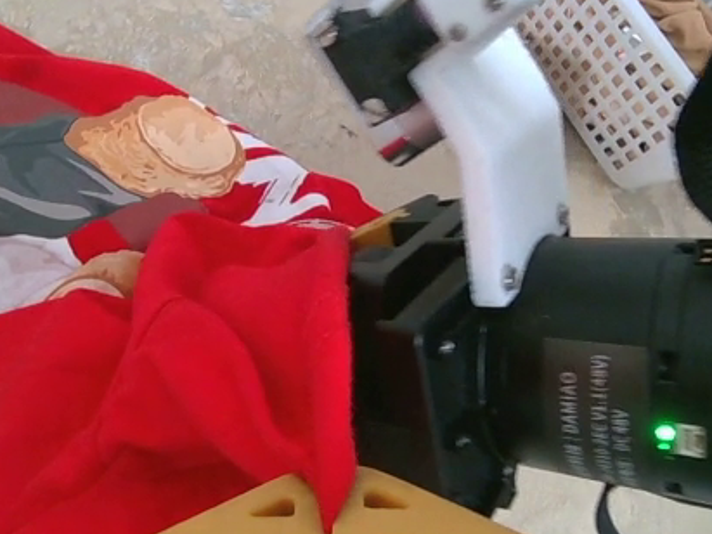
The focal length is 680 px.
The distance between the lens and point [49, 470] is 19 centimetres.
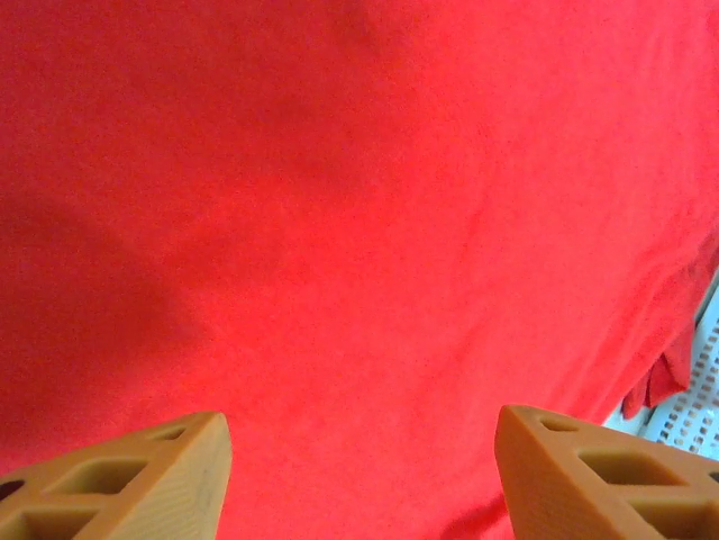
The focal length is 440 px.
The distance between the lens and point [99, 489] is 7 centimetres.
